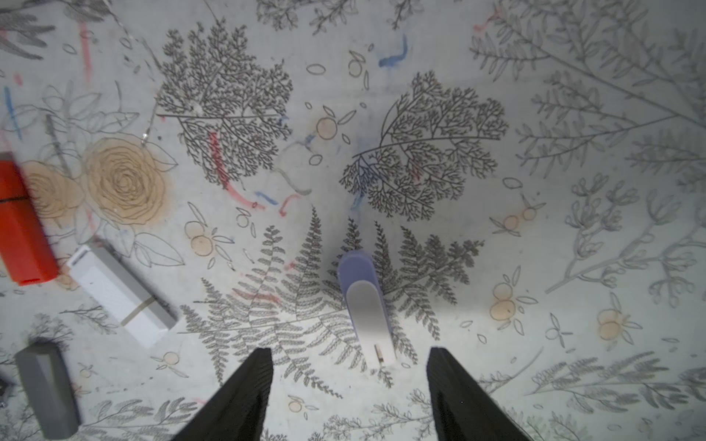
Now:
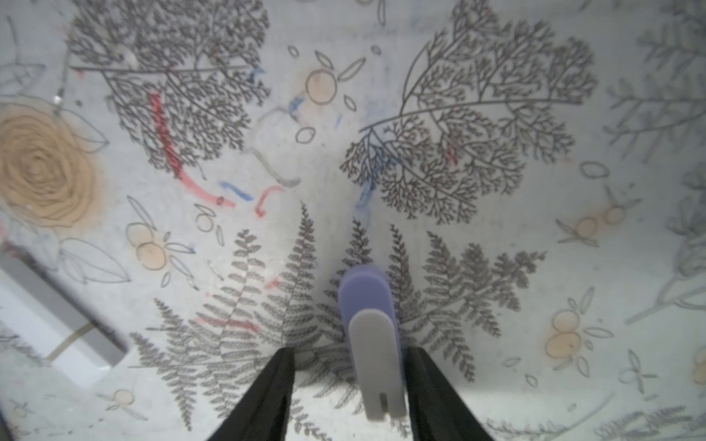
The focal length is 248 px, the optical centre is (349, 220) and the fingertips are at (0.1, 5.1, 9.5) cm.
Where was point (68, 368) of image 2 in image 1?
[135, 331]
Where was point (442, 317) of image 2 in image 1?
[414, 289]
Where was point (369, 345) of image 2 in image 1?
[362, 307]
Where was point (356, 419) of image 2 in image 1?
[351, 372]
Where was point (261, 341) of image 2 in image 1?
[280, 310]
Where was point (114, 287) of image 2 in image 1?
[172, 269]
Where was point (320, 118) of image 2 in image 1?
[326, 148]
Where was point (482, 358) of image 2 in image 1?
[444, 321]
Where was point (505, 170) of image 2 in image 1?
[452, 183]
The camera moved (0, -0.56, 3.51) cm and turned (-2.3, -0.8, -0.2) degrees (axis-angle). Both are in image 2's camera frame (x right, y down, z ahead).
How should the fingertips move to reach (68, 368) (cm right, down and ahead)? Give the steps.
Match in image 1: (135, 331)
Lens distortion: small
Corrected for the turn = (135, 331) rotated by (2.3, 0.8, 0.2) degrees = (144, 317)
Parallax in x = 144 - 68 = 76 px
Pixels from centre = 144 - 349 = -205 px
Depth = (focal length · move right - pixels from centre · move ahead) / parallax = (248 · 0 - (-205) · 3.51) / 76 = (0 - (-719.55)) / 76 = 719.55 / 76 = 9.5 cm
Right of the camera ≈ -10.8 cm
Down from the camera ≈ 5.3 cm
Offset = (right, down, depth) - fingertips = (-10.8, 5.3, 9.5) - (0.1, 5.1, 9.5) = (-10.9, 0.2, 0.0) cm
Would the fingertips close on that exact spot? no
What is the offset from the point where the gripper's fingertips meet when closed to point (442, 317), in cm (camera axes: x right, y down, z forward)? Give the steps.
Match in image 1: (414, 289)
Lens distortion: small
Corrected for the turn = (414, 289) rotated by (2.3, 0.8, 0.2) degrees = (417, 279)
Parallax in y = 279 - 317 = -38 px
Pixels from centre = 279 - 220 = 59 px
Depth = (focal length · move down - pixels from centre · move ahead) / parallax = (248 · (-0.56) - 59 · 3.51) / (-38) = (-138.88 - 207.09) / (-38) = -345.97 / (-38) = 9.1 cm
Right of the camera ≈ 3.4 cm
Down from the camera ≈ 3.3 cm
Offset = (right, down, depth) - fingertips = (3.4, 3.3, 9.1) - (0.1, 5.1, 9.5) = (3.3, -1.8, -0.4) cm
Would the fingertips close on that exact spot? maybe
